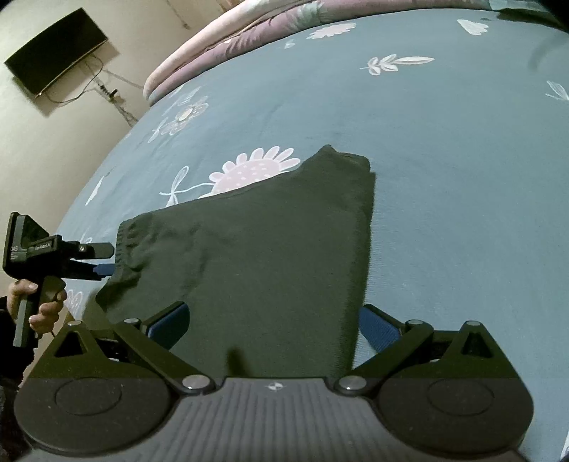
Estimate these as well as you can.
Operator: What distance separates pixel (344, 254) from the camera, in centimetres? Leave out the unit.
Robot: 19.3
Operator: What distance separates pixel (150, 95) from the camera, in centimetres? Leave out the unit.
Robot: 123.6
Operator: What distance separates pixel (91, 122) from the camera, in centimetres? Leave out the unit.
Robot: 136.4
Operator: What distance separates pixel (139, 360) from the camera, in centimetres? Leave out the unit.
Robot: 6.7
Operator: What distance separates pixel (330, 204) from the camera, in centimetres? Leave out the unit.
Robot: 22.3
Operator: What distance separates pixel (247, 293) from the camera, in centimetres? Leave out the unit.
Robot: 21.7
